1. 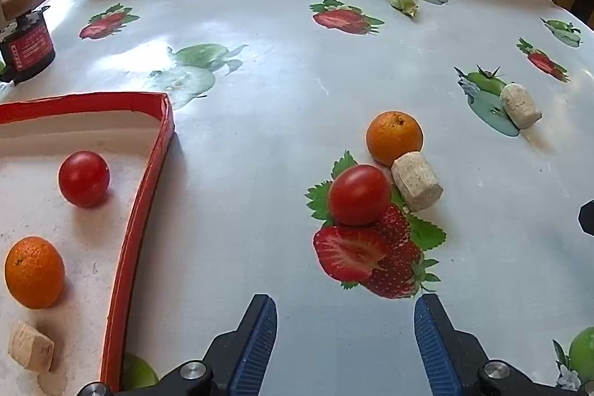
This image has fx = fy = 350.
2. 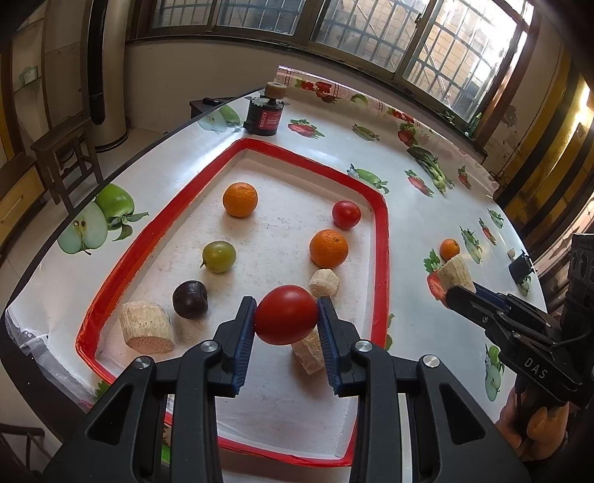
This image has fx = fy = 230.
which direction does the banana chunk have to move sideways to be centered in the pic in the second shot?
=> left
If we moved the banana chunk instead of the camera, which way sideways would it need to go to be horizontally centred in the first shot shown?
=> left
